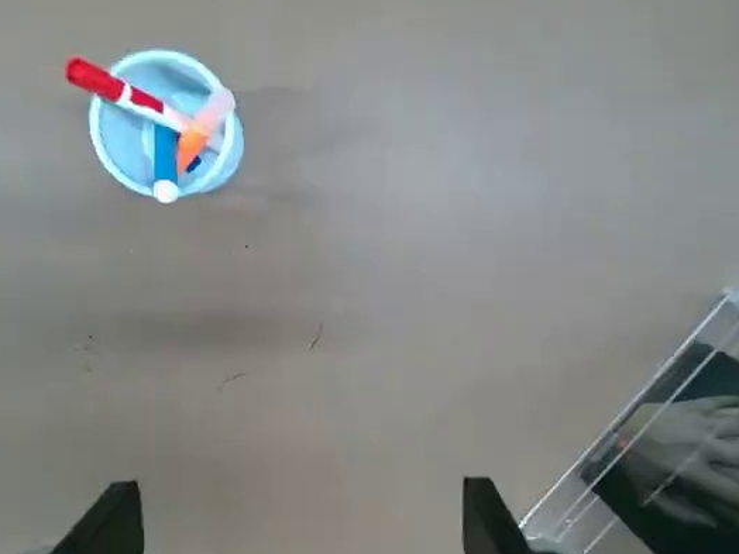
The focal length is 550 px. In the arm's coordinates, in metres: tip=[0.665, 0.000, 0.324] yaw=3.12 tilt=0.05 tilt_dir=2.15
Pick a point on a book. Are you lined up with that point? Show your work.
Book: pixel (697, 464)
Going straight down, the gripper lands at: (317, 297)
Gap right in the image ≈ 0.296 m
Gap up in the image ≈ -0.125 m
Image right, in the arm's axes = (cos(yaw), sin(yaw)) = (cos(3.12), sin(3.12)) = (-1.000, 0.022)
Image up, in the arm's axes = (-sin(yaw), cos(yaw)) = (-0.022, -1.000)
Move = gap right * image right + gap up * image up = 0.296 * (-1.000, 0.022) + (-0.125) * (-0.022, -1.000) = (-0.293, 0.132) m
Target = tip + move = (0.665, 0.000) + (-0.293, 0.132) = (0.372, 0.132) m
Length of the move = sqrt((-0.293)^2 + 0.132^2) = 0.321 m
Lined up (within 0.02 m)? 0.321 >= 0.02, so no
